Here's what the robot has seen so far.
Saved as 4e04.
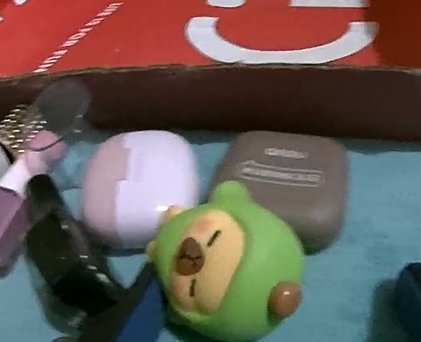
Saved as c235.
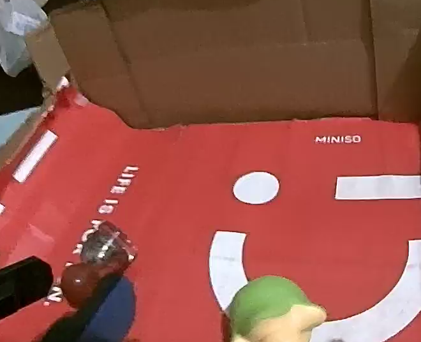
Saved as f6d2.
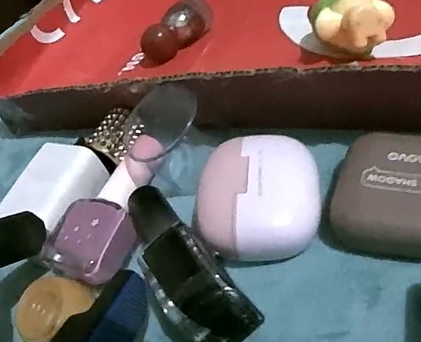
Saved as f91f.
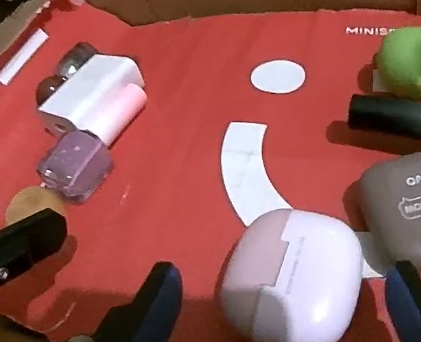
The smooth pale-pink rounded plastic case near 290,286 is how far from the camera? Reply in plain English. Close to 11.7cm.
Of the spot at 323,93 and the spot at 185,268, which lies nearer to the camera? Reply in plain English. I'd say the spot at 185,268.
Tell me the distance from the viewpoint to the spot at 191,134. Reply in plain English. I'd say 21.1cm.
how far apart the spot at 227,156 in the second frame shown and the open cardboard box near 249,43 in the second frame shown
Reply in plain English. They're about 9.0cm apart.
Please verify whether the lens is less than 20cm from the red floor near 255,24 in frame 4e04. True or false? False.
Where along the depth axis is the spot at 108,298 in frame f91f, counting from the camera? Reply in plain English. Depth: 16.1cm.
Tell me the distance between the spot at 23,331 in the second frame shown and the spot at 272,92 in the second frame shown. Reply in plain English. That's roughly 26.1cm.
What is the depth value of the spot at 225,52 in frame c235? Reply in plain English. I'd say 29.9cm.
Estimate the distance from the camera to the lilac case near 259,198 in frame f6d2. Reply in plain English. That's 13.1cm.
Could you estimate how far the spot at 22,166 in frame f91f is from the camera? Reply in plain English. About 23.9cm from the camera.
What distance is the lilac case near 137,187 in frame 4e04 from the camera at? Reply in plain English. The camera is 13.7cm from the lilac case near 137,187 in frame 4e04.
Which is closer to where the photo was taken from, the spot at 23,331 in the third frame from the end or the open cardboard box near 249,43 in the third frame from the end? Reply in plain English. The spot at 23,331 in the third frame from the end is nearer.
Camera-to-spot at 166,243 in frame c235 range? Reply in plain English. Close to 25.6cm.
